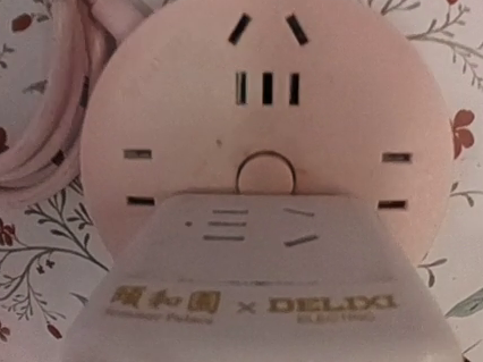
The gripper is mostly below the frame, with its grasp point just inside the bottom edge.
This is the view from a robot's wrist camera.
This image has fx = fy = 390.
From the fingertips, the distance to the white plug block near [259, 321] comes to six centimetres.
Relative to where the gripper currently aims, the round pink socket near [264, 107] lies zero centimetres to the left and six centimetres up.
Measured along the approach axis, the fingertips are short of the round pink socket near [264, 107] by three centimetres.
